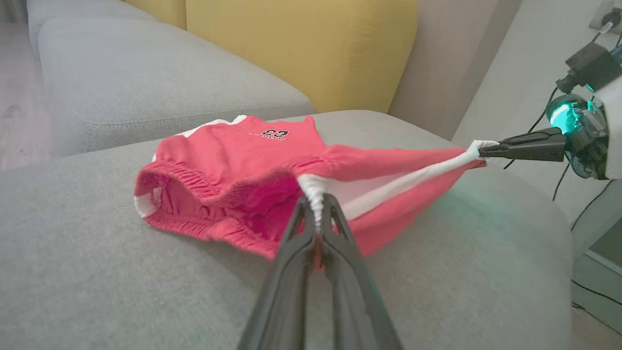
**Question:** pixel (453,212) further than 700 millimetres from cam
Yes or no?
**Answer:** No.

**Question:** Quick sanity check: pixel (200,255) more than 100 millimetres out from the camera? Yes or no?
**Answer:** Yes.

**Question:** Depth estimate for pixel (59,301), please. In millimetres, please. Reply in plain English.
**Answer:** The camera sees pixel (59,301) at a depth of 141 millimetres.

